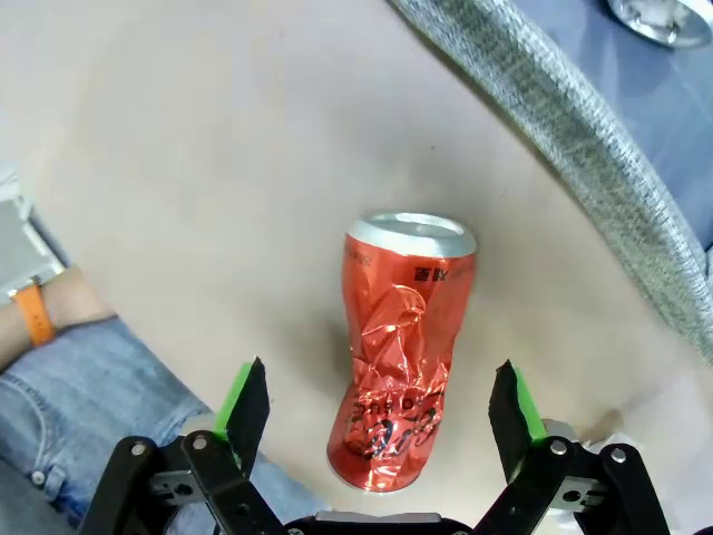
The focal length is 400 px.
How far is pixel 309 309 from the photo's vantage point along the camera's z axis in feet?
0.687

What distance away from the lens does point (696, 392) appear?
0.581ft

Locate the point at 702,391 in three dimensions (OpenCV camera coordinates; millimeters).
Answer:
(209, 73, 176)

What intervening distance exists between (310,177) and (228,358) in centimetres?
12.1

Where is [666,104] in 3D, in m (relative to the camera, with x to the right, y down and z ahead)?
(0.137, -0.076, 0.133)

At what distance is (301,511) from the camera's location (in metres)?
0.314

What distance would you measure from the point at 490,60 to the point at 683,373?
0.199m

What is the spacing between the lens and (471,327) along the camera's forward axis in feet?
0.636

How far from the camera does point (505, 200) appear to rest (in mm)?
170

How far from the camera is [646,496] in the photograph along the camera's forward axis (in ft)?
0.224

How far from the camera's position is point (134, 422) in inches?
10.54

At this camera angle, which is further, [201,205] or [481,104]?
[201,205]

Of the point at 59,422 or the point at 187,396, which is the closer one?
the point at 59,422

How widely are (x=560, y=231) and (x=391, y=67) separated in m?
0.105

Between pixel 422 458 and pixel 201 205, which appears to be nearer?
pixel 422 458

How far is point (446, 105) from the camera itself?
162mm

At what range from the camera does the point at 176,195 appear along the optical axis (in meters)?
0.204

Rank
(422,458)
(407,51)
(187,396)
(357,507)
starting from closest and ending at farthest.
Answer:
(407,51) → (422,458) → (357,507) → (187,396)

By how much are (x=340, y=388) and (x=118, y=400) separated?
193 mm

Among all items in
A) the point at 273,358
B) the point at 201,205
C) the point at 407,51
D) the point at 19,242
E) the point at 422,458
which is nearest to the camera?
the point at 407,51

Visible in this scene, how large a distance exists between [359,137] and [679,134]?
151 millimetres

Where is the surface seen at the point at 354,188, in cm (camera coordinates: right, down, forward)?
(-0.3, -3.8, 18.3)

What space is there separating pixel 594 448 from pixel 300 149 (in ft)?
0.762
